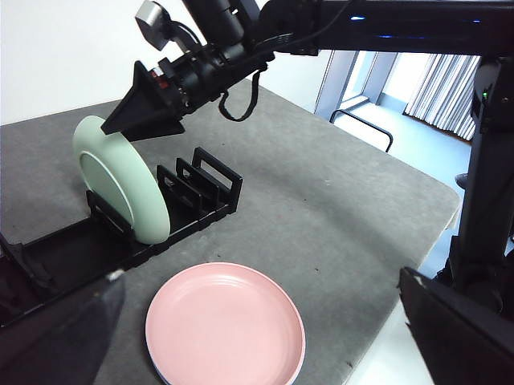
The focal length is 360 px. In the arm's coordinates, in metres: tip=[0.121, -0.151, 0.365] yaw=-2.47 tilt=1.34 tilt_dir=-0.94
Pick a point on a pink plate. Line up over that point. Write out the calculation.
Pink plate: pixel (226, 325)
Where the gripper would land: below the image
Gap right in the image ≈ 0.003 m
Gap up in the image ≈ 0.224 m
Image right, in the arm's axes = (cos(yaw), sin(yaw)) = (cos(-2.47), sin(-2.47)) = (-0.783, -0.622)
Image up, in the arm's axes = (-sin(yaw), cos(yaw)) = (0.622, -0.783)
Move = gap right · image right + gap up · image up = 0.003 · (-0.783, -0.622) + 0.224 · (0.622, -0.783) = (0.137, -0.177) m
New position = tip + move = (0.121, -0.151) + (0.137, -0.177) = (0.258, -0.328) m
Length of the move = √(0.137² + (-0.177)²) = 0.224 m
Lined up already (within 0.02 m)? 0.224 ≥ 0.02, so no
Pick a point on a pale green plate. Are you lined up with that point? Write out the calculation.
Pale green plate: pixel (121, 180)
Where the gripper would land: below the image
Gap right in the image ≈ -0.146 m
Gap up in the image ≈ 0.286 m
Image right, in the arm's axes = (cos(yaw), sin(yaw)) = (cos(-2.47), sin(-2.47)) = (-0.783, -0.622)
Image up, in the arm's axes = (-sin(yaw), cos(yaw)) = (0.622, -0.783)
Move = gap right · image right + gap up · image up = -0.146 · (-0.783, -0.622) + 0.286 · (0.622, -0.783) = (0.292, -0.133) m
New position = tip + move = (0.121, -0.151) + (0.292, -0.133) = (0.413, -0.284) m
Length of the move = √(0.292² + (-0.133)²) = 0.321 m
Lined up (within 0.02 m)? 0.321 ≥ 0.02, so no
